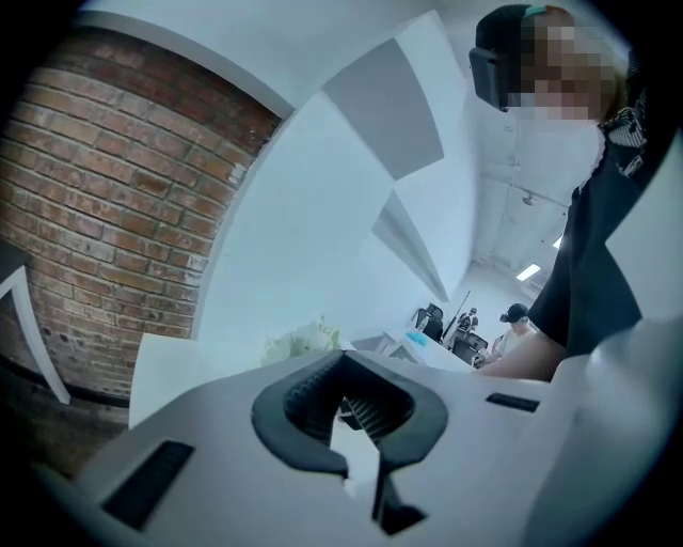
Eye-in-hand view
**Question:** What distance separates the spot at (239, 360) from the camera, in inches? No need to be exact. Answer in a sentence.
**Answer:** In camera coordinates, the spot at (239, 360) has a depth of 17 inches.

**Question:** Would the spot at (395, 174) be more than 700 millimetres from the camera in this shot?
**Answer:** nope

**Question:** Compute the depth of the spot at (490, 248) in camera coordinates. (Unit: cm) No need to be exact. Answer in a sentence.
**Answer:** From the viewpoint of this photo, the spot at (490, 248) is 316 centimetres away.

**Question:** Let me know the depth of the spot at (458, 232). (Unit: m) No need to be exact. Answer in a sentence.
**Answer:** The z-distance from the camera to the spot at (458, 232) is 1.65 metres.

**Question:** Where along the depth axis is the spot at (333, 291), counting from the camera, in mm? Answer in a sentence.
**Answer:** Seen from the camera, the spot at (333, 291) lies at a depth of 597 millimetres.

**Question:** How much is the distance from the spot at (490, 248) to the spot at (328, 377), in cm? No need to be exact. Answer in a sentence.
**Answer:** The estimated distance from the spot at (328, 377) to the spot at (490, 248) is 490 centimetres.

